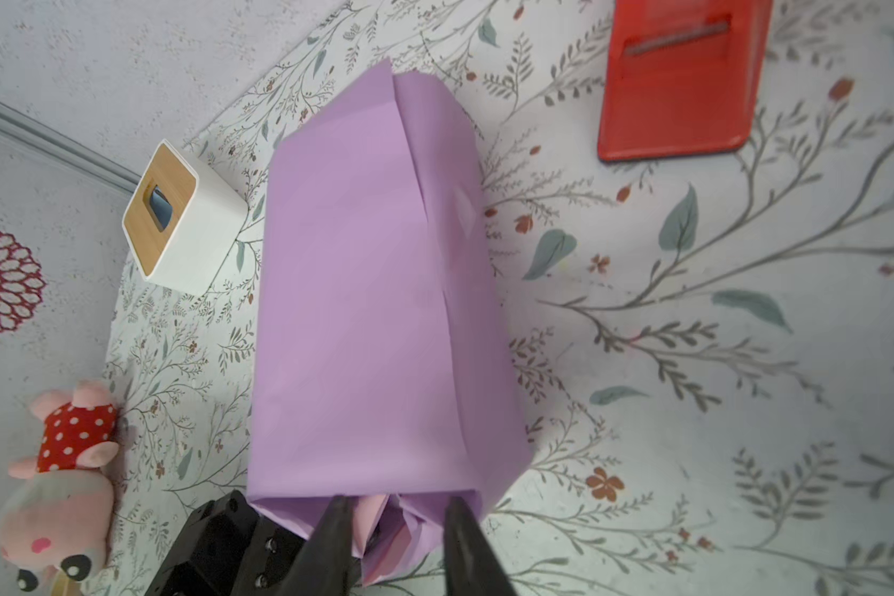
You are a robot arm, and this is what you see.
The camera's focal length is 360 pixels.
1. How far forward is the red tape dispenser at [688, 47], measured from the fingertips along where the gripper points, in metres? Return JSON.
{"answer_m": 0.100}
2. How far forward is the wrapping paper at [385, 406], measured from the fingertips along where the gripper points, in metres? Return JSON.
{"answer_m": 0.060}
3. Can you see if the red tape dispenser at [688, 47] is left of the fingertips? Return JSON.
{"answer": false}
